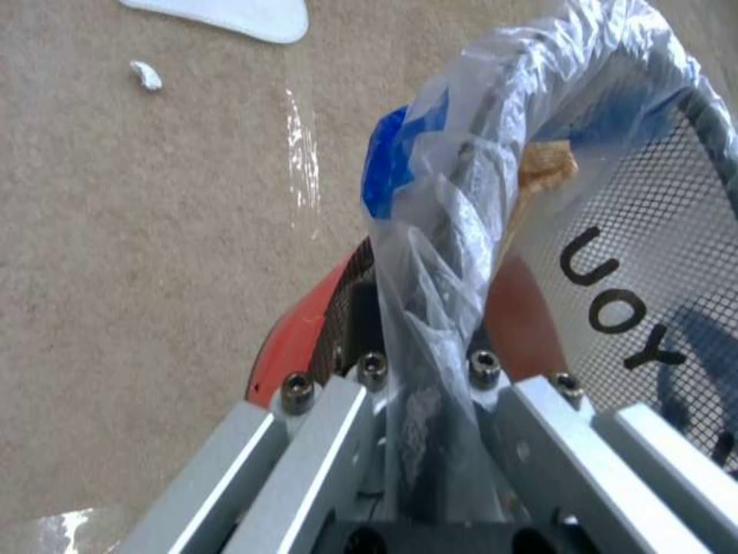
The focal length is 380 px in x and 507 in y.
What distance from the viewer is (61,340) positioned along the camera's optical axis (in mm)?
355

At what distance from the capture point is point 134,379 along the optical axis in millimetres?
371

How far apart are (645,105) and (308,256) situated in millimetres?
387

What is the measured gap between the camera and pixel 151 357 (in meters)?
0.383

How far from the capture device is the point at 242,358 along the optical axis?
0.421 metres

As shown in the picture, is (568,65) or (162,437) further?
(162,437)

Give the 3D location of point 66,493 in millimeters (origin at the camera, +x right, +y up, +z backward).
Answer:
(-267, -146, -328)

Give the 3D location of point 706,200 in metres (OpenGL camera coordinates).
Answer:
(0.150, 0.024, -0.166)

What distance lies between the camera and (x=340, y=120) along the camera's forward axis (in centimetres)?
57.0

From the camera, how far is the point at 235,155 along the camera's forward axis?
0.482 metres

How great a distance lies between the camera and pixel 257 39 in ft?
1.785

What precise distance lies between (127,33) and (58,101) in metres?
0.107

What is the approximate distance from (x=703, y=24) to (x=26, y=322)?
2.135 m

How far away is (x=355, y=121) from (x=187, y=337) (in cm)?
33.9

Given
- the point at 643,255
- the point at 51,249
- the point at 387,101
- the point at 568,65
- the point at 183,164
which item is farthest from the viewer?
the point at 387,101

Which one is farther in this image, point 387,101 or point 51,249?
point 387,101

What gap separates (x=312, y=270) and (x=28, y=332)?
285 mm

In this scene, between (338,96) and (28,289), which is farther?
(338,96)

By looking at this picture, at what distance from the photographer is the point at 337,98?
57.9cm

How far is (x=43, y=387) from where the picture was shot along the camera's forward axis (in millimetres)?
341

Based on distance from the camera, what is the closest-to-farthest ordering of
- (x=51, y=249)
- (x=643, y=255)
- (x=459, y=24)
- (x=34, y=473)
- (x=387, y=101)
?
(x=643, y=255), (x=34, y=473), (x=51, y=249), (x=387, y=101), (x=459, y=24)

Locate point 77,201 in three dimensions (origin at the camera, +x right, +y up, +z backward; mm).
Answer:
(-307, 57, -392)

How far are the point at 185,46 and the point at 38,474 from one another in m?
0.397
